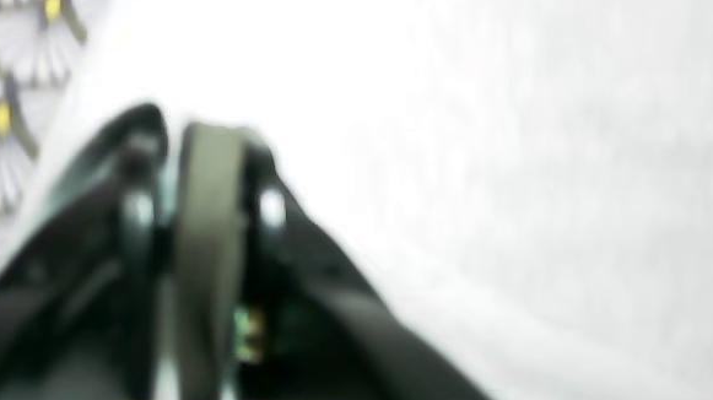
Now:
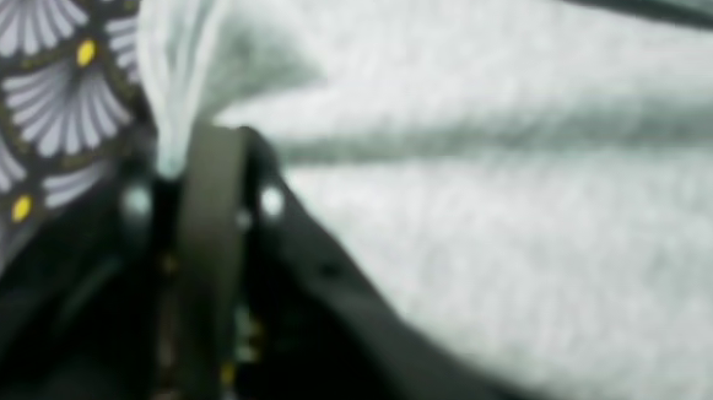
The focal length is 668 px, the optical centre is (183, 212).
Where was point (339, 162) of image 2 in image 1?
out of view
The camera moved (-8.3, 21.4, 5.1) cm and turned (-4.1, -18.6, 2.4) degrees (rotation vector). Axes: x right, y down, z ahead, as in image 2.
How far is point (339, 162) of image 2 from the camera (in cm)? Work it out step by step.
In image 1: out of view, so can't triangulate
Depth ~ 12.5 cm
